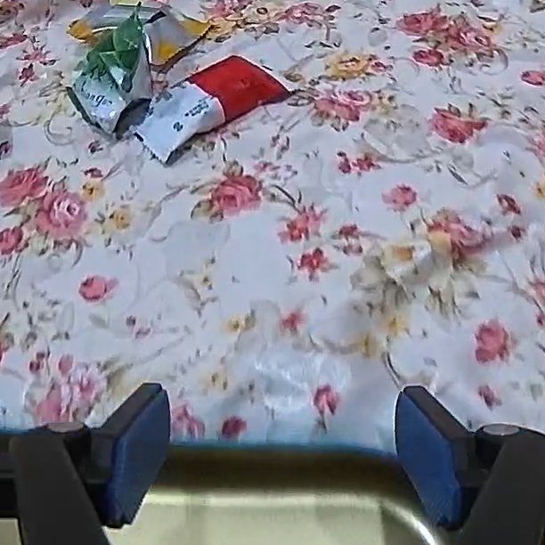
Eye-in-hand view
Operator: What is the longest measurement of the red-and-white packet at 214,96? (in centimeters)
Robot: 7 cm
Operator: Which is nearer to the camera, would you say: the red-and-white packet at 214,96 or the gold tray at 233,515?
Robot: The gold tray
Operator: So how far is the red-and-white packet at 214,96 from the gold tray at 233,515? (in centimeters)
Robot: 19 cm
